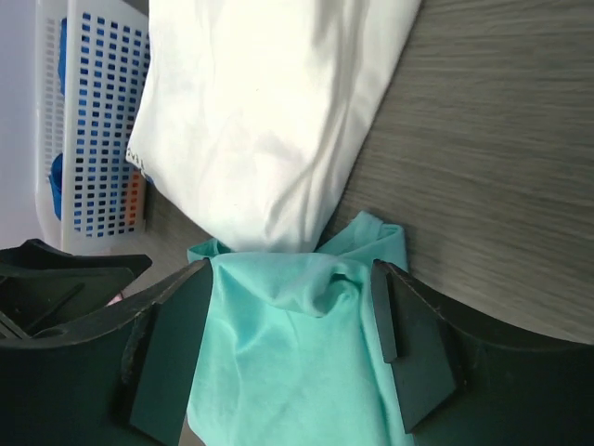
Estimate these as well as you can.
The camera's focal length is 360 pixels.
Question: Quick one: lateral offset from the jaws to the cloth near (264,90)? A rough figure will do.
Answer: 2 cm to the left

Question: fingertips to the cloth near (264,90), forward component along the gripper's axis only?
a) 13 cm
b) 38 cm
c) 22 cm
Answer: a

